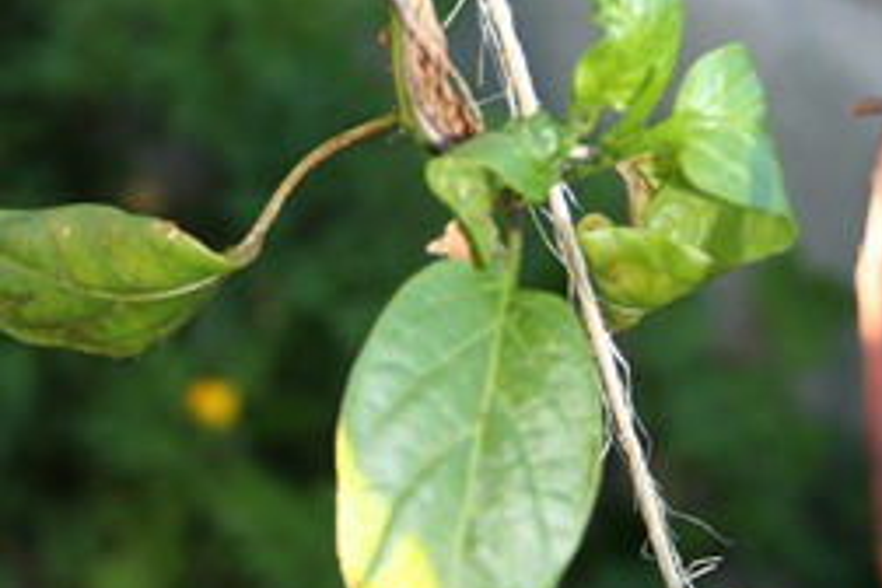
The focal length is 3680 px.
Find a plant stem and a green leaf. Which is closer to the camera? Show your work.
Plant stem: at (299, 176), depth ≈ 48.5 cm
Green leaf: at (463, 463), depth ≈ 42.9 cm
Compare the depths: 42.9 < 48.5
Closer: green leaf
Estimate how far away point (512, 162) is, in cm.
44.7
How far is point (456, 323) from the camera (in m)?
0.439
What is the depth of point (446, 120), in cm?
47.9
